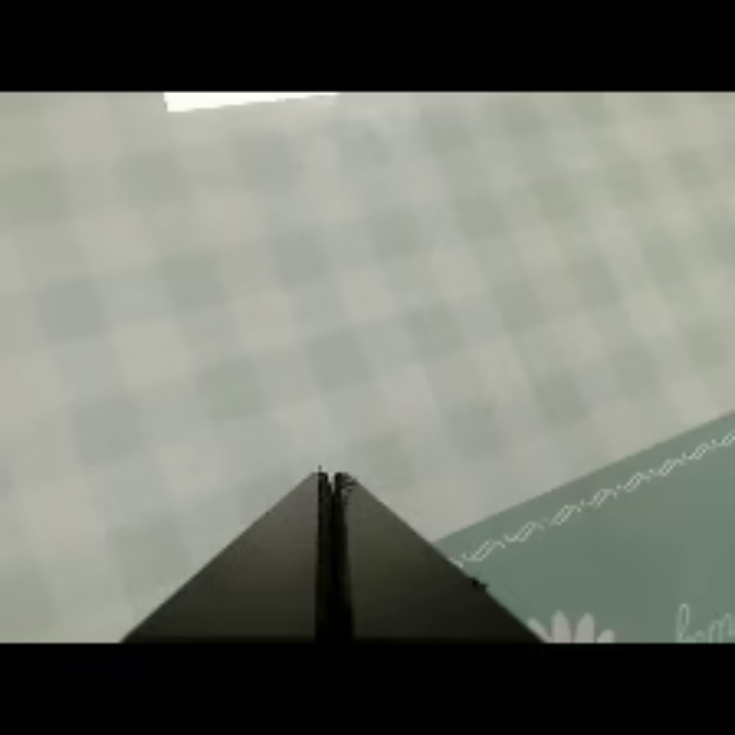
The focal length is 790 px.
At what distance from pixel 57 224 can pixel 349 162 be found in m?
0.20

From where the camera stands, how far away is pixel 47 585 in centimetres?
42.5

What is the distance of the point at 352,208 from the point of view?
0.54 meters

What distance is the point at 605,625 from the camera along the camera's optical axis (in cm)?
49.2

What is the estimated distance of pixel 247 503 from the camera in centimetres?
47.0

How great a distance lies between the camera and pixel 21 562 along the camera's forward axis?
42.3 cm

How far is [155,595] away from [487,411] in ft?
0.81

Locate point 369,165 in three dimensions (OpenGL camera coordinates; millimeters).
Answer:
(18, 150, -550)

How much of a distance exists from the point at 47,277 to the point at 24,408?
8.0 centimetres

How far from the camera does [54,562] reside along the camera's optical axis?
429 millimetres

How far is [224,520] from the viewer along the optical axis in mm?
463

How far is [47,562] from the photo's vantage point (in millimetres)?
428

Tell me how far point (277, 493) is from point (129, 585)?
0.10 m

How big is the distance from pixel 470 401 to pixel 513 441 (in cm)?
3.9

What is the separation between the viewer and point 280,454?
1.591 feet

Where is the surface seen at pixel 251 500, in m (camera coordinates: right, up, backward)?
(-0.055, -0.072, -0.471)

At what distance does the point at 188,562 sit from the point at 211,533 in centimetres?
2.1

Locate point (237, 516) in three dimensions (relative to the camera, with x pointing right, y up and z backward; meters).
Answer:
(-0.062, -0.081, -0.466)
